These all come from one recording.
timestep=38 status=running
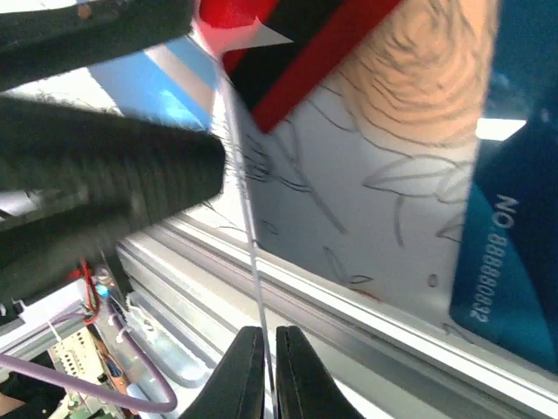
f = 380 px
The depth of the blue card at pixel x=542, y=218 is 55 millimeters.
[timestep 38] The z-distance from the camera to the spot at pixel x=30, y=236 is 62 millimeters.
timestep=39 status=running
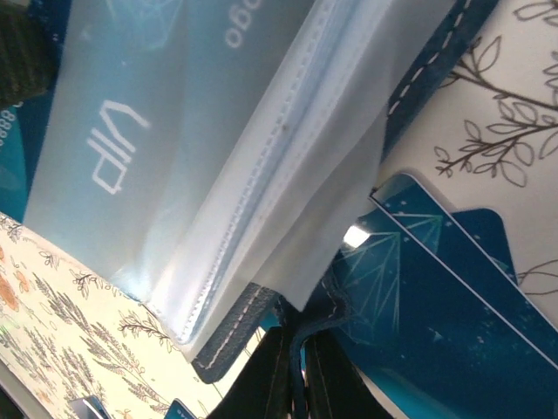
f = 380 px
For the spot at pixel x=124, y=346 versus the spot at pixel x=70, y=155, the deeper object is the spot at pixel x=124, y=346.
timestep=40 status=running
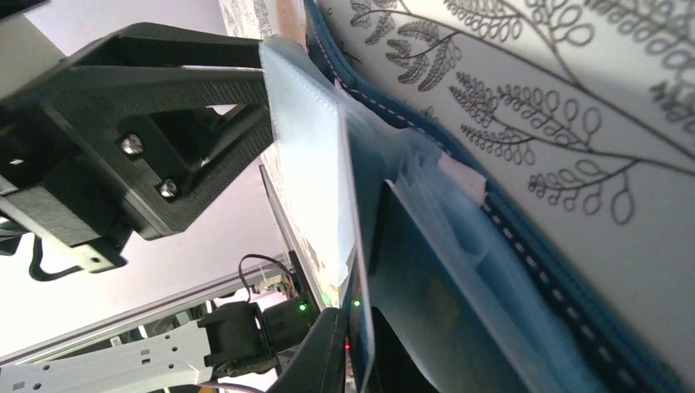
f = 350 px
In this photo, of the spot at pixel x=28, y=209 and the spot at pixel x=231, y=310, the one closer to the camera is the spot at pixel x=28, y=209.
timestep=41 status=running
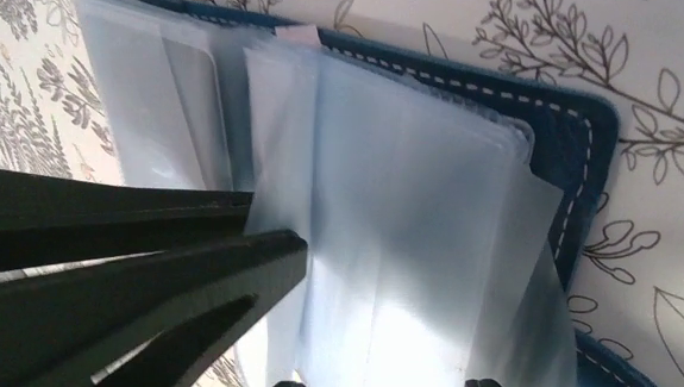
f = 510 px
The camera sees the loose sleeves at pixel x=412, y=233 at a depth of 99 millimeters.
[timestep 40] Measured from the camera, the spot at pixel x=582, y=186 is 49 millimeters away.
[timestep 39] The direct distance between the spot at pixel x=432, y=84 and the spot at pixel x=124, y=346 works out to 167 millimeters.
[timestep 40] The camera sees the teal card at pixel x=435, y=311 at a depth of 73 millimeters.
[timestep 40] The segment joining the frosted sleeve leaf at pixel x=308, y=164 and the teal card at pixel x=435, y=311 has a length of 63 millimeters.
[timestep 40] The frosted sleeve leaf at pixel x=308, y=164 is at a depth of 115 millimeters.
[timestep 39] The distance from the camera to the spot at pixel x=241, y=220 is 74 millimeters.
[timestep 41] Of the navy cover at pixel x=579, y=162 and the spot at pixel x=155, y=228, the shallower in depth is the navy cover at pixel x=579, y=162.
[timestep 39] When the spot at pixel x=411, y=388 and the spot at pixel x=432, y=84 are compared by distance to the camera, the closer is the spot at pixel x=432, y=84.
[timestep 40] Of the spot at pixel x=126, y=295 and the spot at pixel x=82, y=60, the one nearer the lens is the spot at pixel x=82, y=60.
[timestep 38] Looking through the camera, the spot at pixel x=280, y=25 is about 75 millimeters away.
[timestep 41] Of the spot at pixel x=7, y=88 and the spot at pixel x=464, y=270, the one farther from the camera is the spot at pixel x=7, y=88.
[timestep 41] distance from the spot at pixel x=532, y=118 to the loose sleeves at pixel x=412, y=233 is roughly 32 millimeters
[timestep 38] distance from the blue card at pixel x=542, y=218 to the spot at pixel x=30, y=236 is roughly 81 millimeters
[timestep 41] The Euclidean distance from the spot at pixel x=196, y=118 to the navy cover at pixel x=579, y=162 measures 98 millimeters.
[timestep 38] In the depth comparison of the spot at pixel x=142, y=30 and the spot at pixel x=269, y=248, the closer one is the spot at pixel x=142, y=30.
